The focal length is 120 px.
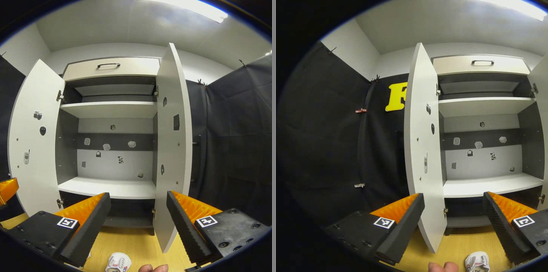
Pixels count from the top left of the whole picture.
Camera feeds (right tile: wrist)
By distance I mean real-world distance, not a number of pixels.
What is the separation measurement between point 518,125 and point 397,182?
1.007 m

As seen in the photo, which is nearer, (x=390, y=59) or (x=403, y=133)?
(x=403, y=133)

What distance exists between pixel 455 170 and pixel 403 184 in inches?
18.38

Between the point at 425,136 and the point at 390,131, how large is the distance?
73.4 centimetres

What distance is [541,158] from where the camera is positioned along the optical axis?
29.1 centimetres

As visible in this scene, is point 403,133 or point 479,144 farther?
point 403,133

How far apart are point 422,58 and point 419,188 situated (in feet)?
1.337

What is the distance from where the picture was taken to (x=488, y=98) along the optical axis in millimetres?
419

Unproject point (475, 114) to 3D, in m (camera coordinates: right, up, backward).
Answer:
(0.367, 0.151, -0.632)

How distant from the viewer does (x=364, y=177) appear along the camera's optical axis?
0.942 meters

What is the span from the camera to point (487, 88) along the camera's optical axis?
561 millimetres

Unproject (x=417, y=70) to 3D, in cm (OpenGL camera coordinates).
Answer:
(0.1, 19.8, -28.2)

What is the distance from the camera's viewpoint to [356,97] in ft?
3.311

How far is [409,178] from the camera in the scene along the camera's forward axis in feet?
0.757

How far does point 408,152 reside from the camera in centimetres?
23.7

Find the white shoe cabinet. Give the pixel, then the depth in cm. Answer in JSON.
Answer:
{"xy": [490, 184], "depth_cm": 43.4}

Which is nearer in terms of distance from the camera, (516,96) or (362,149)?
(516,96)

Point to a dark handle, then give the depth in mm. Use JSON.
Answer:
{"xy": [482, 62], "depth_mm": 410}

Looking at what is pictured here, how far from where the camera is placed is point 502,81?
452 millimetres
